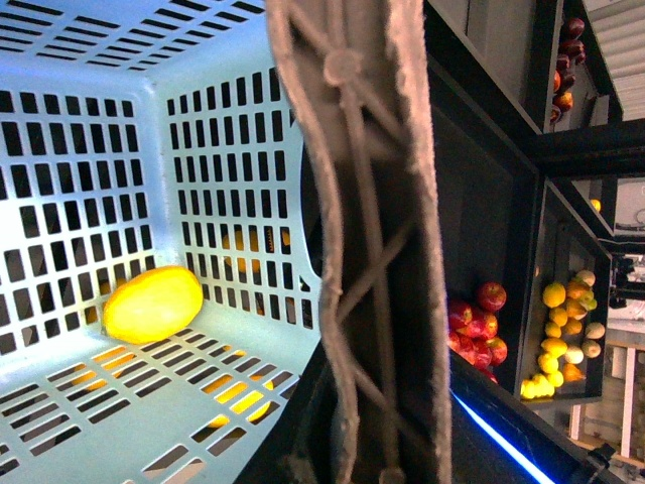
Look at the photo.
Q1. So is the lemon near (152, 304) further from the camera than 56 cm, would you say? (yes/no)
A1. No

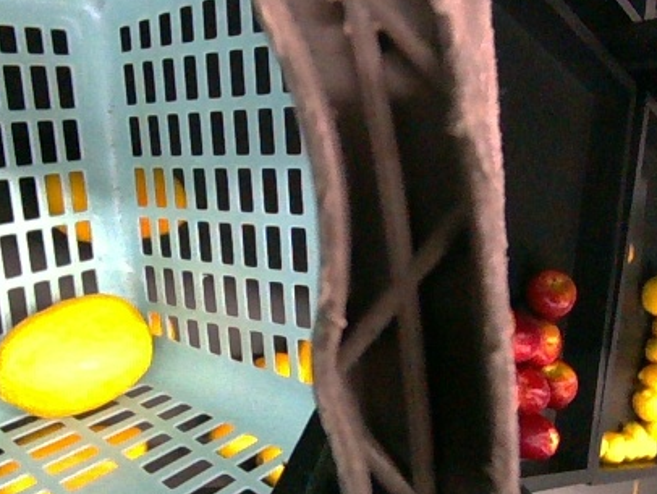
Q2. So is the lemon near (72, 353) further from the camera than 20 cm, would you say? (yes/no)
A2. Yes

